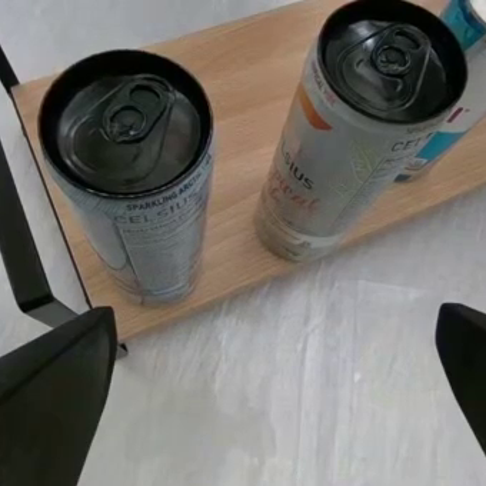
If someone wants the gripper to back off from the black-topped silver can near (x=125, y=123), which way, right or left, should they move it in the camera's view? right
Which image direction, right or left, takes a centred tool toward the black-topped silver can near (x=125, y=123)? left
